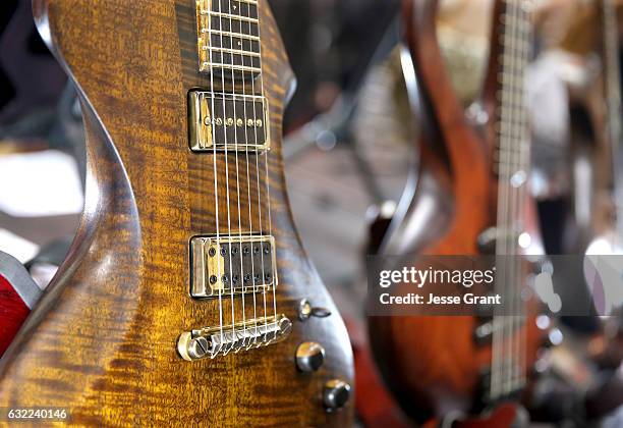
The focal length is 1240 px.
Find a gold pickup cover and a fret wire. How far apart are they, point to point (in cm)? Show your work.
Gold pickup cover: pixel (232, 265), depth ≈ 99.5 cm
Fret wire: pixel (234, 67), depth ≈ 101.6 cm
Offset across the image ≈ 16.1 cm
Depth offset = 101.6 - 99.5 = 2.1 cm
Distance = √(offset across the image² + depth offset²) = √(16.1² + 2.1²) = 16.2 cm
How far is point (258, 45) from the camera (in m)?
1.046
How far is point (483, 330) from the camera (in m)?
1.335
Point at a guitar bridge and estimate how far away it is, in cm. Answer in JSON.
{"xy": [233, 337], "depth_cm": 98.1}
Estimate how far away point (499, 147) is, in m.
1.393
